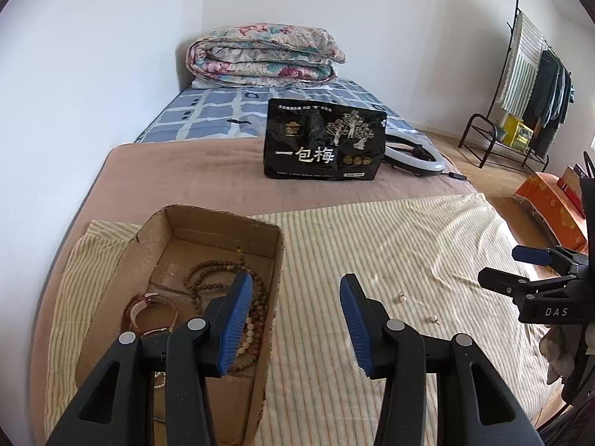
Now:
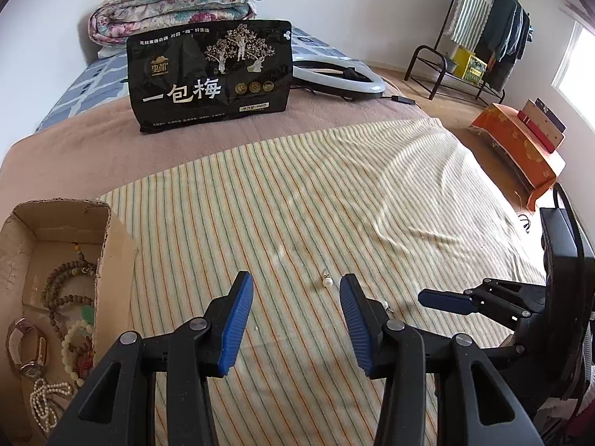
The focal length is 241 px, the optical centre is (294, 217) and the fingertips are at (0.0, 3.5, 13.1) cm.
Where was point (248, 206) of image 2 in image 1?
[355, 246]
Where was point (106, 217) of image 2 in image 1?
[277, 236]
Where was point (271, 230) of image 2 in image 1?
[370, 263]
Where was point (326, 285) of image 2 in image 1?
[401, 301]
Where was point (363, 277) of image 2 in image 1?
[422, 299]
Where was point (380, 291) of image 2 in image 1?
[432, 310]
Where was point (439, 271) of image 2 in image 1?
[470, 304]
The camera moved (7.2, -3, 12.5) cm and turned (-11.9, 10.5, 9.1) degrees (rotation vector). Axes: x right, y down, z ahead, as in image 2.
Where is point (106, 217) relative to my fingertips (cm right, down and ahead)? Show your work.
Match in image 1: (277, 236)
Lens distortion: too large to triangulate
Estimated depth ≈ 14.9 cm
Right of the camera ≈ -15.1 cm
Down from the camera ≈ 0.0 cm
Offset = (right, down, depth) - fingertips = (-15.1, 0.0, 14.9) - (0.0, 3.5, 13.1) = (-15.1, -3.5, 1.8) cm
Is that point where the fingertips would close? no
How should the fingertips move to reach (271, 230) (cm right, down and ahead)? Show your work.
Match in image 1: (370, 263)
Lens distortion: too large to triangulate
Estimated depth ≈ 22.5 cm
Right of the camera = (x - centre x) × depth / focal length = (271 - 294) × 22.5 / 241 = -2.1 cm
Down from the camera = (y - centre y) × depth / focal length = (230 - 217) × 22.5 / 241 = 1.2 cm
Offset = (right, down, depth) - fingertips = (-2.1, 1.2, 22.5) - (0.0, 3.5, 13.1) = (-2.1, -2.3, 9.4) cm
Is that point where the fingertips would close? no
